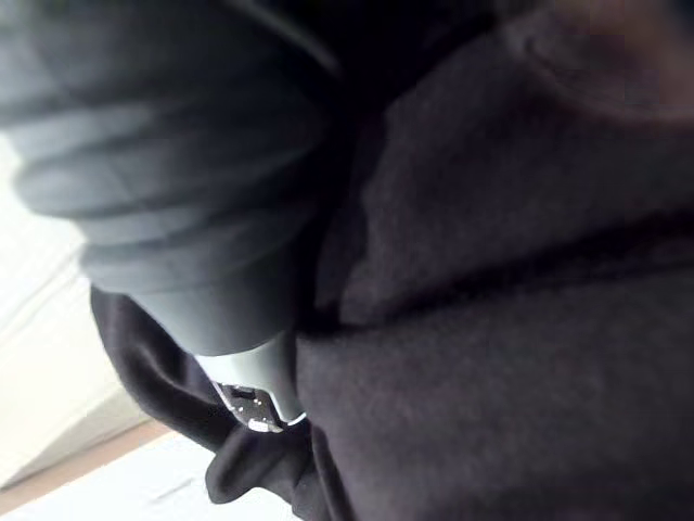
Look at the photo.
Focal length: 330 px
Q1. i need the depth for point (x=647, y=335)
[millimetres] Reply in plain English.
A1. Measured from the camera, point (x=647, y=335) is 47 millimetres away.

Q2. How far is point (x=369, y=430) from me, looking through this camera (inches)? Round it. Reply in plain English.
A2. Measured from the camera, point (x=369, y=430) is 3 inches away.

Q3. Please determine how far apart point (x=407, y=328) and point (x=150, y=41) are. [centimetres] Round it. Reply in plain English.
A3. The real-world distance between point (x=407, y=328) and point (x=150, y=41) is approximately 6 centimetres.

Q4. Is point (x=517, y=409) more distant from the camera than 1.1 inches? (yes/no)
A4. Yes

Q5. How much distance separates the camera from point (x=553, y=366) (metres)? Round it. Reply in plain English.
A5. Relative to the camera, point (x=553, y=366) sits at a depth of 0.05 metres.

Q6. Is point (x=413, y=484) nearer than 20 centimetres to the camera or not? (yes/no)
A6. Yes

